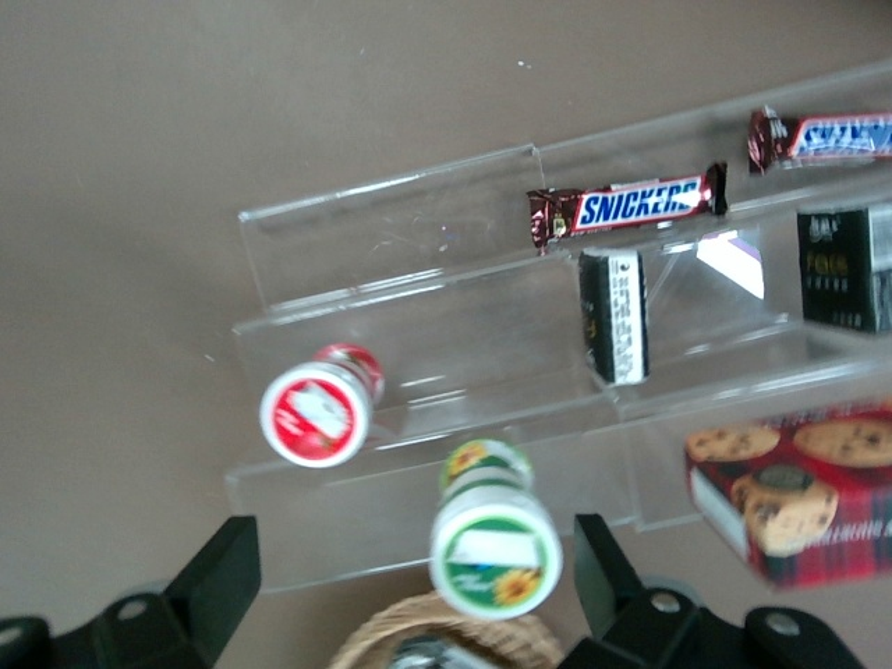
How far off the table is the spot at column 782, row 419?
Approximately 15.9 cm
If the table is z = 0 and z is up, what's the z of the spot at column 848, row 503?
Approximately 23.3 cm
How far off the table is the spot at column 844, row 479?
Approximately 22.3 cm
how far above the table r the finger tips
Approximately 29.6 cm
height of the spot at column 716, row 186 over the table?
Approximately 4.8 cm
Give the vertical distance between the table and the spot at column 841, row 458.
Approximately 20.8 cm
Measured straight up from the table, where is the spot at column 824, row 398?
Approximately 15.2 cm
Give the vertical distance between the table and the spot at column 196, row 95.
Approximately 0.0 cm
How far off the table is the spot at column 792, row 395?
Approximately 14.9 cm
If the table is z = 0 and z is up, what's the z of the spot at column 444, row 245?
Approximately 0.0 cm
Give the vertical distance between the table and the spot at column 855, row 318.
Approximately 13.9 cm
